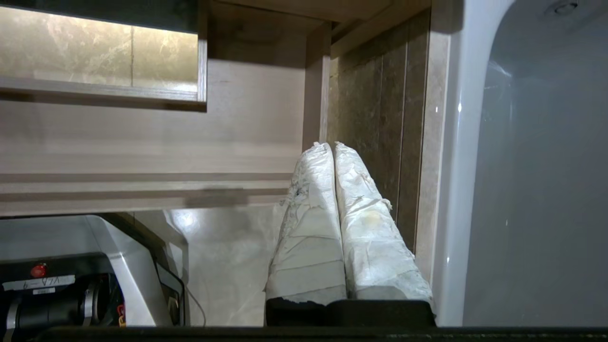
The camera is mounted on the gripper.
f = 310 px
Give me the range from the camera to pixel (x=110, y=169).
26.3 inches
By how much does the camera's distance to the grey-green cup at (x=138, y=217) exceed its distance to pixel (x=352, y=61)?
grey-green cup not visible
